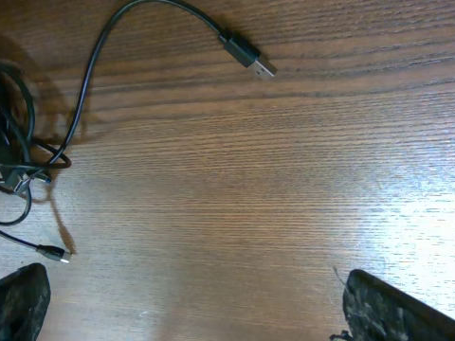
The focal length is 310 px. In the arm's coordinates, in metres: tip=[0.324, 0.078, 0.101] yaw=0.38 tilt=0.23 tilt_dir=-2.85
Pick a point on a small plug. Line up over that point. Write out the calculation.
Small plug: pixel (241, 48)
Spot straight below the gripper: (240, 157)
Offset right in the image ≈ -0.003 m
Offset up in the image ≈ 0.064 m
Image right, in the arm's axes = (cos(yaw), sin(yaw)) = (cos(0.38), sin(0.38)) = (0.929, 0.371)
Image up, in the arm's axes = (-sin(yaw), cos(yaw)) = (-0.371, 0.929)
Move = offset right × image right + offset up × image up = -0.003 × (0.929, 0.371) + 0.064 × (-0.371, 0.929) = (-0.027, 0.058) m
Target = tip + move = (0.324, 0.078) + (-0.027, 0.058) = (0.297, 0.136) m
Distance to move = √((-0.027)² + 0.058²) = 0.064 m
Lined up before the move (within 0.02 m)? 0.064 ≥ 0.02, so no
